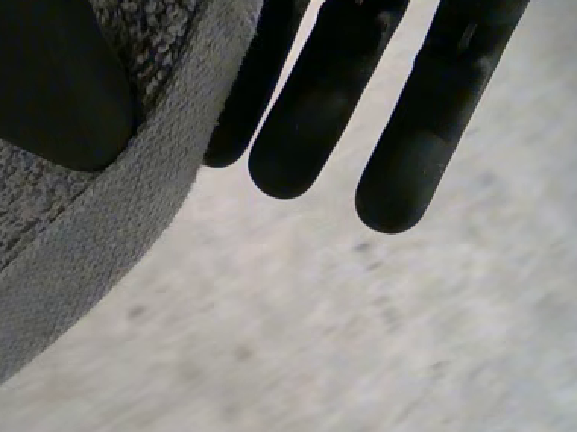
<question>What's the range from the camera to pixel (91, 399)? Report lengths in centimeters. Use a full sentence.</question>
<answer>The range from the camera to pixel (91, 399) is 48.3 cm.</answer>
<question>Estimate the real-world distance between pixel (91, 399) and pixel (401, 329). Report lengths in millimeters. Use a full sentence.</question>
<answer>A straight line from pixel (91, 399) to pixel (401, 329) would be 332 mm long.</answer>
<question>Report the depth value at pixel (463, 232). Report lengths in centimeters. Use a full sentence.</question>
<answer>Looking through the camera, pixel (463, 232) is about 74.7 cm away.</answer>
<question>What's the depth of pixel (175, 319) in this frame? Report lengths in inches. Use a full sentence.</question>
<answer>In camera coordinates, pixel (175, 319) has a depth of 21.3 in.</answer>
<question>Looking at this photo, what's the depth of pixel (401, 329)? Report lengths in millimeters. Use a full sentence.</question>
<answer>Pixel (401, 329) has a depth from the camera of 655 mm.</answer>
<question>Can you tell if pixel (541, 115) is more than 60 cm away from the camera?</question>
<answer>yes</answer>
